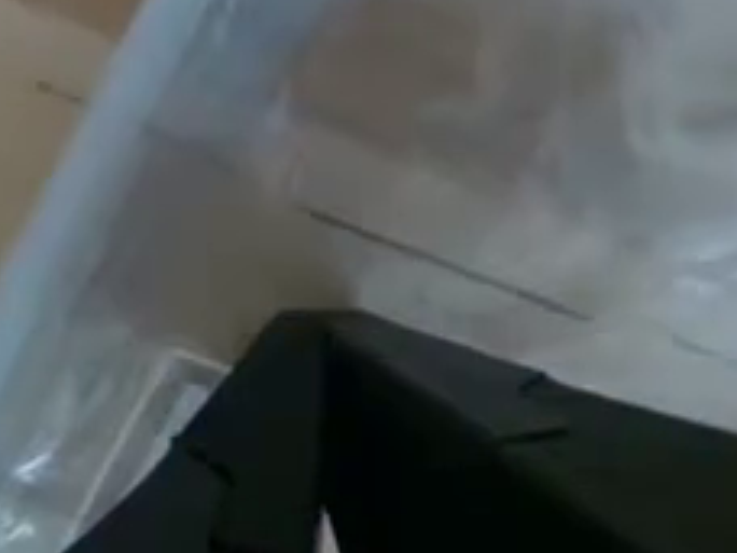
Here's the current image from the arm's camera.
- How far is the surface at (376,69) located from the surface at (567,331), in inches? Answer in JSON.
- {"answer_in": 1.2}
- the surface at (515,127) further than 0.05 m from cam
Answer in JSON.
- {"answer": true}
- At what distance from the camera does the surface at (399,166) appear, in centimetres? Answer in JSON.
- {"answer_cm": 9.7}
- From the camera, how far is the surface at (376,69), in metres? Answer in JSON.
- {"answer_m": 0.094}
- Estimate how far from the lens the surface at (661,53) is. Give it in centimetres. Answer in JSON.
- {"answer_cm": 9.9}
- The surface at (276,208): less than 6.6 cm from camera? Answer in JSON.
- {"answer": false}
